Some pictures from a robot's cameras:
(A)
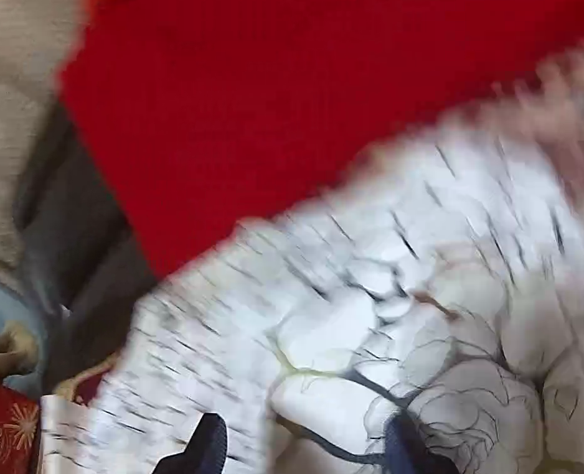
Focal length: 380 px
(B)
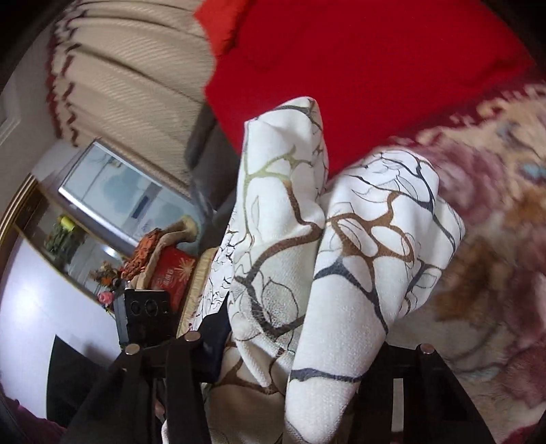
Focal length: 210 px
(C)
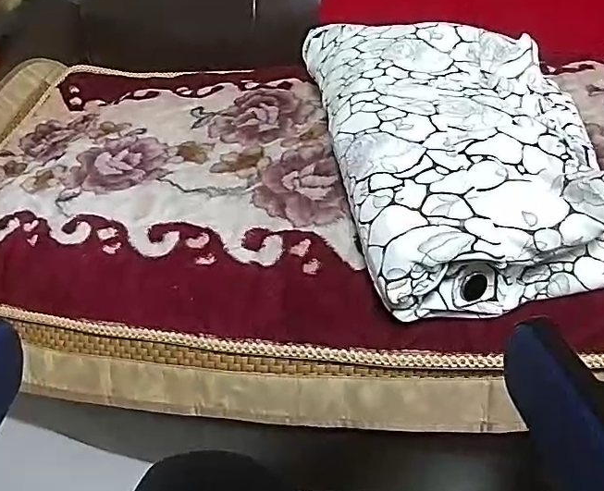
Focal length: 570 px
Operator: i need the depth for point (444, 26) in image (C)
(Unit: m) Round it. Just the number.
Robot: 0.61
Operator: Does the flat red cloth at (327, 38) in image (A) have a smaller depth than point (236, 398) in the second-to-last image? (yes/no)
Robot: No
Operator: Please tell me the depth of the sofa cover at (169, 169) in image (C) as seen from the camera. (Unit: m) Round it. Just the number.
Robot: 0.69
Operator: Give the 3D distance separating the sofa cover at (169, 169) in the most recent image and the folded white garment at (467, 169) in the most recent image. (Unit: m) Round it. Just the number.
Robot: 0.38
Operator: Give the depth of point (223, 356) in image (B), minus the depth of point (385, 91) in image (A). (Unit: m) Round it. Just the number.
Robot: -0.32
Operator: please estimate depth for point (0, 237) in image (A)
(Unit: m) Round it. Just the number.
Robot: 1.09
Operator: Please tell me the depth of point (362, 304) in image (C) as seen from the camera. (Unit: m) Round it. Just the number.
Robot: 0.50
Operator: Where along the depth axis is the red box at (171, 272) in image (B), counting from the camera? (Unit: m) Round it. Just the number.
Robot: 0.95
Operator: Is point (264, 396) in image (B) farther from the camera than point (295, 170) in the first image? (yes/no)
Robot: No
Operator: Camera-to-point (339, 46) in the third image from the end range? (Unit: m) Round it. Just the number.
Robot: 0.41
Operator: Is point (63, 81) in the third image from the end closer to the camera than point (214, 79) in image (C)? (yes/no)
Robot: Yes
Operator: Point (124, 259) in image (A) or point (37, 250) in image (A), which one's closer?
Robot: point (124, 259) in image (A)
